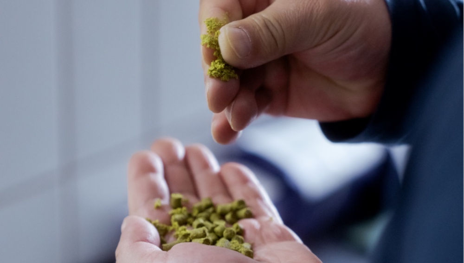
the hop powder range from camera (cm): 40.7
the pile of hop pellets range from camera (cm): 45.2
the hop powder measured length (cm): 3.4
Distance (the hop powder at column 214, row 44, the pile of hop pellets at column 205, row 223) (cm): 11.0
